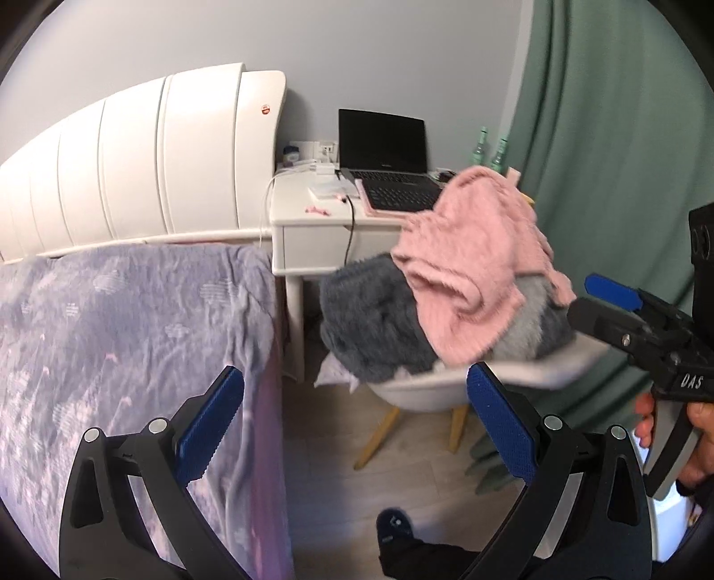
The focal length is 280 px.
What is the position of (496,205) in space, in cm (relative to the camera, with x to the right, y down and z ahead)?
(21.9, -12.9, 36.7)

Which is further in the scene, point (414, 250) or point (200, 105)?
point (200, 105)

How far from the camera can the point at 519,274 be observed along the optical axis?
366mm

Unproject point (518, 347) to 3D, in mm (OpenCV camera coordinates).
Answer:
(244, 85, 349)

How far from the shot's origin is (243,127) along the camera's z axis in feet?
2.019

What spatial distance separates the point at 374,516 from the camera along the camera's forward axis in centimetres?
68.4

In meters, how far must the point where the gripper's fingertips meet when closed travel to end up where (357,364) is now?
0.352

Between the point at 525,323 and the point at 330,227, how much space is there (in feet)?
1.332

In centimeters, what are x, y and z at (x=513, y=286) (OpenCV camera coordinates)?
(23.5, -0.6, 35.5)

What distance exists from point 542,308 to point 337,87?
0.852 metres

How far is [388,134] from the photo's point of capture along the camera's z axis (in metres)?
0.829

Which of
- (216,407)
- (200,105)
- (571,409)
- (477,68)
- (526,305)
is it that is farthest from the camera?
(477,68)

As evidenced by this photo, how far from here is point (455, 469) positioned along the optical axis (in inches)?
32.51

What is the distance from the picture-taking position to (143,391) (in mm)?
462

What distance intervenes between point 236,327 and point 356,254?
32.9cm

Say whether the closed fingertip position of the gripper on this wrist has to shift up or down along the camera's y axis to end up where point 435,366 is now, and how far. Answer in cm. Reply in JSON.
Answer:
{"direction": "down", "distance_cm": 8.8}

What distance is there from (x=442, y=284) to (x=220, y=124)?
70.5cm

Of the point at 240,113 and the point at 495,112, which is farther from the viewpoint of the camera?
the point at 495,112

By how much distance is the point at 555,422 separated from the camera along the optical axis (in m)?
0.066

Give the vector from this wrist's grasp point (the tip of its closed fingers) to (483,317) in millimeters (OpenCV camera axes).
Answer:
(186, 4, 230)

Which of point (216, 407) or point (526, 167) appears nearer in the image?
point (216, 407)

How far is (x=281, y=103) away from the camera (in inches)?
24.07

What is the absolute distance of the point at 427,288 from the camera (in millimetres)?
410

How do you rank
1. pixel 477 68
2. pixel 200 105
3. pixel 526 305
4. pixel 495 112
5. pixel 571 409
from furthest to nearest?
1. pixel 495 112
2. pixel 477 68
3. pixel 200 105
4. pixel 571 409
5. pixel 526 305

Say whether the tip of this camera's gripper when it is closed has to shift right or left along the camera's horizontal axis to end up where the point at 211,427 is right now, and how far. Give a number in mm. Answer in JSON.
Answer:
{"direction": "left", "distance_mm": 48}

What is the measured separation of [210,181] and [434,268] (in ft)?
2.221

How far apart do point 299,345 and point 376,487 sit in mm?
575
